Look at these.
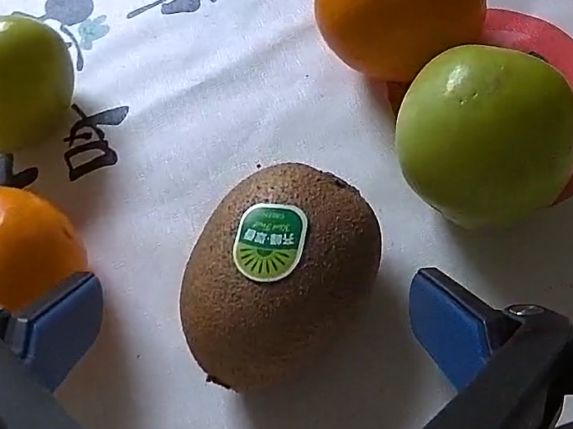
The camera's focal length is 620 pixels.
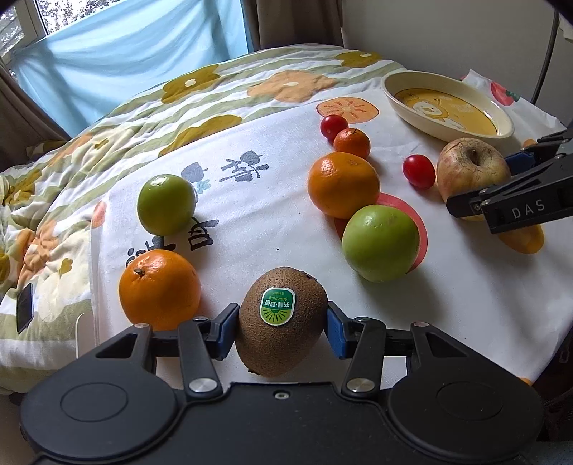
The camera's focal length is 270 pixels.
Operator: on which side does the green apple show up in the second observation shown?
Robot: right
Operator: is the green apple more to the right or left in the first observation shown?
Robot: right
